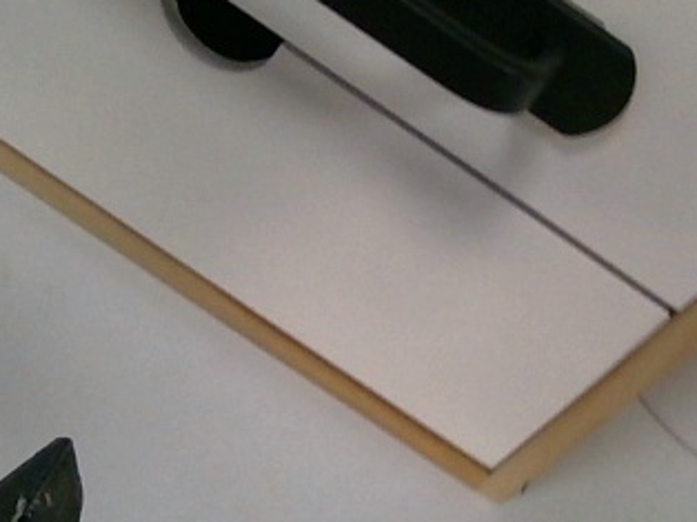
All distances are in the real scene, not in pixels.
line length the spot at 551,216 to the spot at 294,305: 10 centimeters
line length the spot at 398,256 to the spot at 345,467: 8 centimeters
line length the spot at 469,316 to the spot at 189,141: 11 centimeters
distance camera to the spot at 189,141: 29 centimeters
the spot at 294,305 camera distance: 31 centimeters
